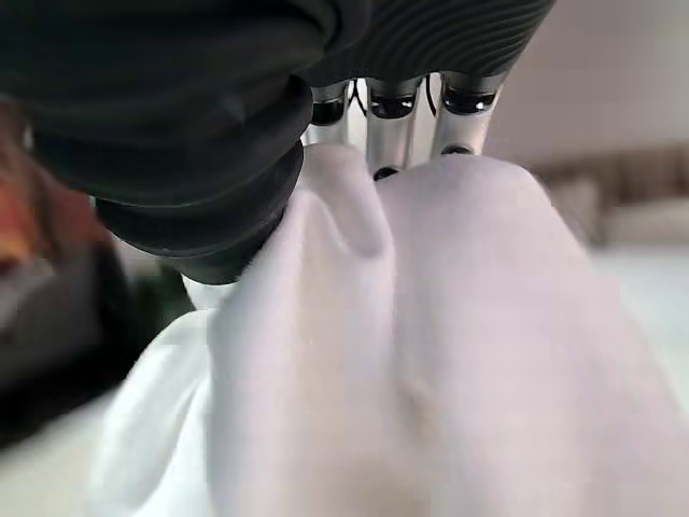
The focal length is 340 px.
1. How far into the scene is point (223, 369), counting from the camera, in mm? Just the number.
68
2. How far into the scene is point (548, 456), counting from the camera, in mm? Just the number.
73
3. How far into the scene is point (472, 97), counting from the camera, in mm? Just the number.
121
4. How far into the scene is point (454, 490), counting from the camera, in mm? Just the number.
75
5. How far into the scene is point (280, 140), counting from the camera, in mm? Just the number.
64
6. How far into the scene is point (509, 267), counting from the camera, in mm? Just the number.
91
